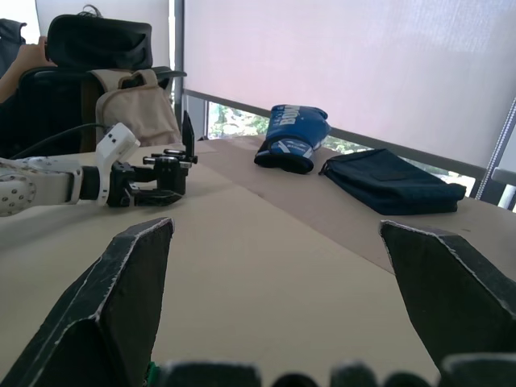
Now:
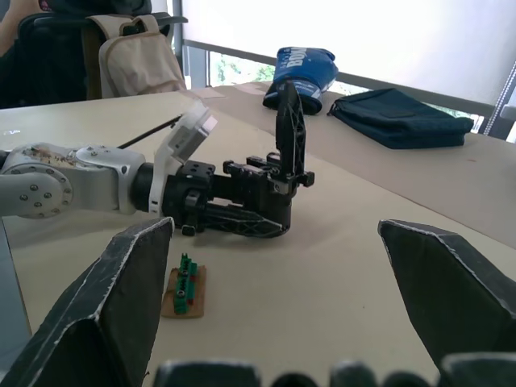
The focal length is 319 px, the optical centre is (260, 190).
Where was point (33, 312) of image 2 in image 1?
out of view
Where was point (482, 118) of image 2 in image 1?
[474, 179]
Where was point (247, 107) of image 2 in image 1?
[239, 164]
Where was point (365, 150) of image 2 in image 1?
[356, 216]
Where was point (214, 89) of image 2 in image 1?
[207, 142]
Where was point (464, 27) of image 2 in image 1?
[452, 92]
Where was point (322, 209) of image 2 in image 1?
[307, 291]
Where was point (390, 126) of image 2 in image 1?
[381, 191]
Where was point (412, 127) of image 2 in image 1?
[403, 194]
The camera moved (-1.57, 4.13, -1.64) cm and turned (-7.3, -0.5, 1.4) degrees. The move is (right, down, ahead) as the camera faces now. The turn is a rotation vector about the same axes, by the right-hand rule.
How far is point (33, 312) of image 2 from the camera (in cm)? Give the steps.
Match in image 1: out of view, so can't triangulate
Depth by eye ~ 21.9 cm
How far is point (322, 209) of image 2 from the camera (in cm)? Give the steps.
Match in image 1: (307, 291)
Lens distortion: small
Corrected for the turn = (307, 291) rotated by (7.3, 0.5, -1.4) degrees = (310, 247)
Parallax in y = 247 - 209 = 38 px
Pixels from centre = 247 - 190 = 57 px
Depth = (focal length * move down - pixels from centre * move ahead) / parallax = (319 * 4.13 - 57 * (-1.64)) / 38 = (1317.47 - (-93.48)) / 38 = 1410.95 / 38 = 37.1 cm
